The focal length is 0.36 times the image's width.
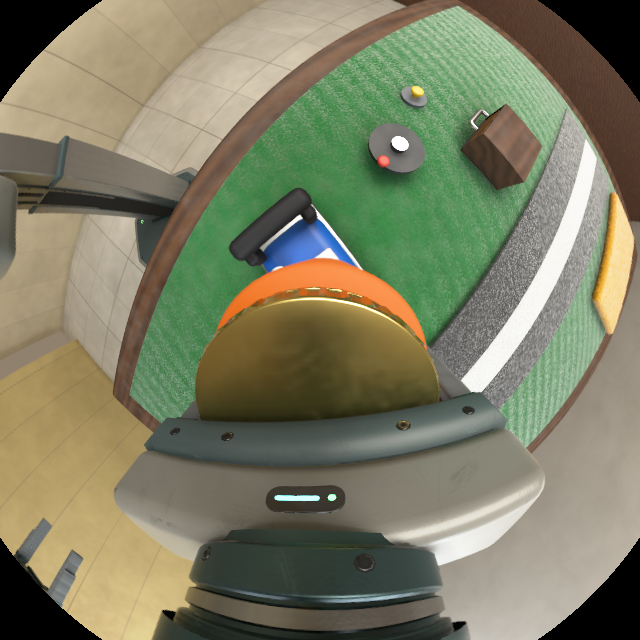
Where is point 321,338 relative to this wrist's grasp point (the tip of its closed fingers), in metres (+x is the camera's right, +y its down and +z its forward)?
(-0.004, -0.015, -0.140)

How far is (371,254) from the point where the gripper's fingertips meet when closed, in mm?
246

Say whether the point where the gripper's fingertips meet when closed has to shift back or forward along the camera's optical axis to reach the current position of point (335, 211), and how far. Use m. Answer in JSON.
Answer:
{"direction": "forward", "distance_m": 0.168}

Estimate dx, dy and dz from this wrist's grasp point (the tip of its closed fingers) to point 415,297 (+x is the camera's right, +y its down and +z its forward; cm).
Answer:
(17.5, -6.3, 20.4)

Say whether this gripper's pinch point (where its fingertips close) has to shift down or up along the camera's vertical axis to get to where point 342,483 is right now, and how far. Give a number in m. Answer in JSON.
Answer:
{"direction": "down", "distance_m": 0.020}

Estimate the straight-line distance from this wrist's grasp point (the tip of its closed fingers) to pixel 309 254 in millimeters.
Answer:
174

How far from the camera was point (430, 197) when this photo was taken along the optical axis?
0.358 meters

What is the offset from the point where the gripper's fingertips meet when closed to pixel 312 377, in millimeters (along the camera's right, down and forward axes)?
(-7, -2, -136)

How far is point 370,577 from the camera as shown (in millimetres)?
21

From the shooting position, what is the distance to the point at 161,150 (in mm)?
969

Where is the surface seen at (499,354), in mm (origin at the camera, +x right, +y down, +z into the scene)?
(411, 79, 420)

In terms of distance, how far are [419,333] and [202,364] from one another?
0.089 meters

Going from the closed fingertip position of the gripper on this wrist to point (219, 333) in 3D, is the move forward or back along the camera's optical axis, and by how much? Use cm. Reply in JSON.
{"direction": "back", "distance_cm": 13.9}

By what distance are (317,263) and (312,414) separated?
0.193 ft

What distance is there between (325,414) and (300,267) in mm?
57

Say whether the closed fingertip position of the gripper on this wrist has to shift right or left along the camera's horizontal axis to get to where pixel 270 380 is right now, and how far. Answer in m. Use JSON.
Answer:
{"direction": "left", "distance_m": 0.020}

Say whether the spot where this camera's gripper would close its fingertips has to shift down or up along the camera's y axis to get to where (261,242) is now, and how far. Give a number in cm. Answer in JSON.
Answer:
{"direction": "up", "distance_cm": 11.7}

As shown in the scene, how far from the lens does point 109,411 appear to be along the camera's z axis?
123.5 centimetres

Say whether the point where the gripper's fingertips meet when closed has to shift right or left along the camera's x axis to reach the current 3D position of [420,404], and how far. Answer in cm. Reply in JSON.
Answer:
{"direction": "right", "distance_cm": 3.1}

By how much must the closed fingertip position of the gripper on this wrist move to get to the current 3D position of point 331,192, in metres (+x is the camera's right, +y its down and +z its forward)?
(0.016, -0.243, 0.158)
